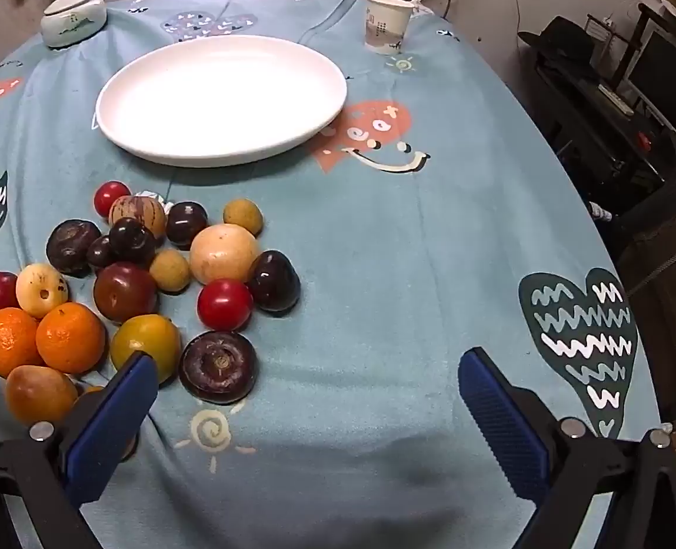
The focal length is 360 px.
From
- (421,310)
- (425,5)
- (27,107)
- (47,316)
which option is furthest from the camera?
(425,5)

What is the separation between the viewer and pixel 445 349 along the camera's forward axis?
222mm

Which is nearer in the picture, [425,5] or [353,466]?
[353,466]

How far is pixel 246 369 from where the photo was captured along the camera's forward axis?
0.186 m

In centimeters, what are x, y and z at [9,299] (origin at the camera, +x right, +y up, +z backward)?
(-21.7, -2.2, -16.6)

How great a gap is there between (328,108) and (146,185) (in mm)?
182

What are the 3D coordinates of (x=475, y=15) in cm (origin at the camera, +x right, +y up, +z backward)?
(51.6, 90.7, -98.3)

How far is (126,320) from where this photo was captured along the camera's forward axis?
18.3 centimetres

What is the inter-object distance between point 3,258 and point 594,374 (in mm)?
477

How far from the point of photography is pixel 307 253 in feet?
0.819

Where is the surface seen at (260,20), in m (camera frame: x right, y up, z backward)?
(-0.121, 0.420, -0.482)

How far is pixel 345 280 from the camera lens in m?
0.242

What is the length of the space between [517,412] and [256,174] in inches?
10.35

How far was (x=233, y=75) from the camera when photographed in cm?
36.4

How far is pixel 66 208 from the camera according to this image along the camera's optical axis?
240mm

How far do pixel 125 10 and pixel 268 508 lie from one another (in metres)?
0.801

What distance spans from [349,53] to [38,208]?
1.428 ft

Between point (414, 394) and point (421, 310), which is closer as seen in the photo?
point (414, 394)

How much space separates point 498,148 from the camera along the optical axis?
0.348 metres

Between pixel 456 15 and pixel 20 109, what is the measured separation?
1.299 metres

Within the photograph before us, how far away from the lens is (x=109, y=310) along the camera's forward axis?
180 millimetres

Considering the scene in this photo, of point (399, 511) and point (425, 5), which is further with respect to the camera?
point (425, 5)

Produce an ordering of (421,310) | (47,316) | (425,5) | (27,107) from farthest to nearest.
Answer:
(425,5) > (27,107) > (421,310) > (47,316)
